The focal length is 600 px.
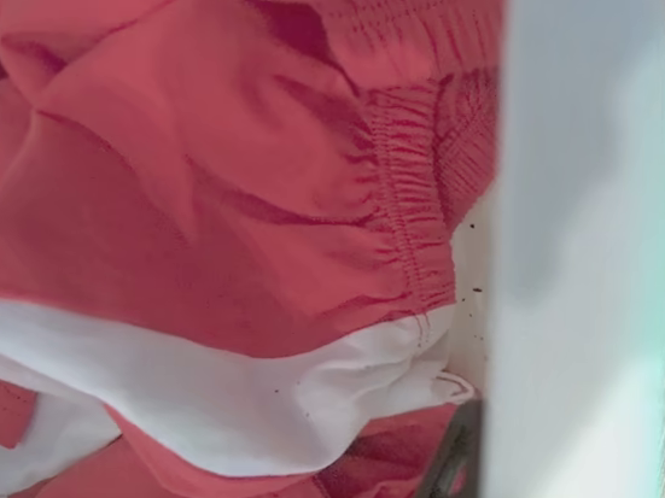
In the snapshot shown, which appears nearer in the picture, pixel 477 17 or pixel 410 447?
pixel 477 17

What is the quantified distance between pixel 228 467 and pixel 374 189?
0.08 m

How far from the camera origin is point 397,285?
16.5 centimetres

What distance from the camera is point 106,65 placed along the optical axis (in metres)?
0.18

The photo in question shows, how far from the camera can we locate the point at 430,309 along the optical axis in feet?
0.54

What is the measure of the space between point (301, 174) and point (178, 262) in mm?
40

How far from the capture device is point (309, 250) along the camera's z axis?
16.9 cm

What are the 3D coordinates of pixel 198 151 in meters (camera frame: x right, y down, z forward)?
(-0.033, -0.025, 0.175)

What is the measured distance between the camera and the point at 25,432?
202mm

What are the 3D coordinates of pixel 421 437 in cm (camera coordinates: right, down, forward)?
(2.6, 5.7, 17.6)

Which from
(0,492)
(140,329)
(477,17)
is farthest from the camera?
(0,492)

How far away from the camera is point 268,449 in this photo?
0.519ft

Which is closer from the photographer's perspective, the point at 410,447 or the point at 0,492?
the point at 410,447

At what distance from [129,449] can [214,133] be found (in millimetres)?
91

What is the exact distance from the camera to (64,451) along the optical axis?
197 millimetres

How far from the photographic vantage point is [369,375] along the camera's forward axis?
16.6 centimetres

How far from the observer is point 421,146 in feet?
0.52

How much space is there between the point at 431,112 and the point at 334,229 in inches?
1.57

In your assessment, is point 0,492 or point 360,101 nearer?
point 360,101

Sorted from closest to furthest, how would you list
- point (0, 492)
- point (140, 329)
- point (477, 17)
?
point (477, 17) → point (140, 329) → point (0, 492)

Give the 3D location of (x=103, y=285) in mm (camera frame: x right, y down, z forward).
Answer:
(-56, 10, 170)

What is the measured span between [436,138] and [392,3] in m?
0.03

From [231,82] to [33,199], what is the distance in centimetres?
5.9
